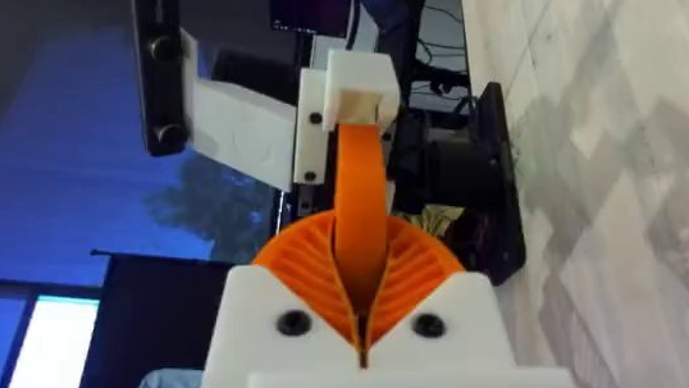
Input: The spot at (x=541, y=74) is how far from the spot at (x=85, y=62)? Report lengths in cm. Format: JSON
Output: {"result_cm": 298}
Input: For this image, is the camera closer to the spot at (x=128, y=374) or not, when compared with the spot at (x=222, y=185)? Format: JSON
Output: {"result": true}
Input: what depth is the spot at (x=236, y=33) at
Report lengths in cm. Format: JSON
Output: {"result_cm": 294}
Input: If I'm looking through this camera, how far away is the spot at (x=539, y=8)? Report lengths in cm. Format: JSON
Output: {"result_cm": 41}
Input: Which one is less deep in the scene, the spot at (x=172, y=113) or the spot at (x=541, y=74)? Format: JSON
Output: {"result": "spot at (x=172, y=113)"}
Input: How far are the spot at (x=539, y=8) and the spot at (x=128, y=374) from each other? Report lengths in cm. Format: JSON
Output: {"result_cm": 178}
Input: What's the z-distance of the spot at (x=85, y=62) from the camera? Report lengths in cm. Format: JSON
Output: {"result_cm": 276}
